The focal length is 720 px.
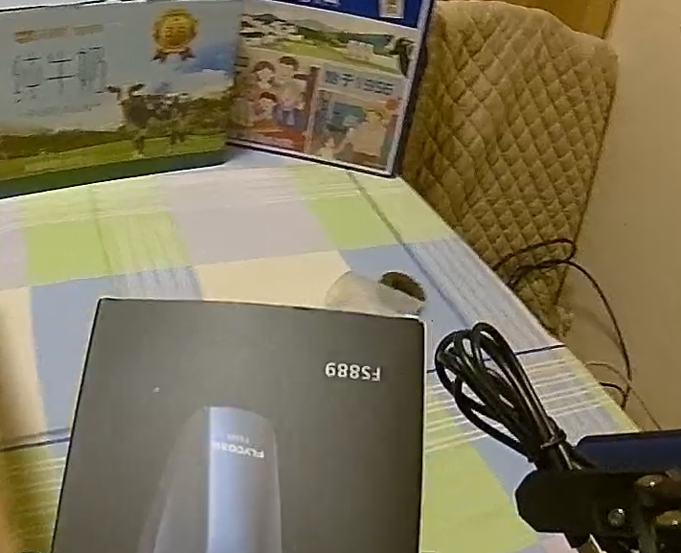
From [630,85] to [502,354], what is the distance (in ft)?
3.366

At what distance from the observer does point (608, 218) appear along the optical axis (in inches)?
46.11

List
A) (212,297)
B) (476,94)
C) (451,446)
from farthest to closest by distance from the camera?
(476,94), (212,297), (451,446)

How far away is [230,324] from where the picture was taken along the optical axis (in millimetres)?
160

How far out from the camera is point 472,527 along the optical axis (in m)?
0.458

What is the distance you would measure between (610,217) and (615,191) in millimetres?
47

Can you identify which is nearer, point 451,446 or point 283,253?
point 451,446

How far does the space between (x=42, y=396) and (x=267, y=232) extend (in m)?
0.300

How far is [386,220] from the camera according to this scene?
2.532 ft

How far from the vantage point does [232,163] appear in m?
0.809

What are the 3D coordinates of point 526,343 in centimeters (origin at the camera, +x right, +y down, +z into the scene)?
(17.3, 5.8, 64.7)

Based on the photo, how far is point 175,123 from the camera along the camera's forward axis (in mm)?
735

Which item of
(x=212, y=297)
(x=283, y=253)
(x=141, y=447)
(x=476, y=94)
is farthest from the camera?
(x=476, y=94)

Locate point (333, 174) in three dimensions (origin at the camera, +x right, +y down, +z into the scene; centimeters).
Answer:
(-0.6, -11.9, 83.5)

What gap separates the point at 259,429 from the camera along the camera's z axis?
147 mm

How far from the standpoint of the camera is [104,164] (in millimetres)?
715

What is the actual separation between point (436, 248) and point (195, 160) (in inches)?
10.96

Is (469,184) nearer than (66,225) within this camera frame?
No

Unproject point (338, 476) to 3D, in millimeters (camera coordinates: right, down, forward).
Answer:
(0, 41, 144)

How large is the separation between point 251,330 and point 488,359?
91mm

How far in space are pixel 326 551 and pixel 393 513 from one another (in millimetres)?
16

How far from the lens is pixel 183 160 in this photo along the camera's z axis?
30.31 inches

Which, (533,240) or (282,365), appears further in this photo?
(533,240)
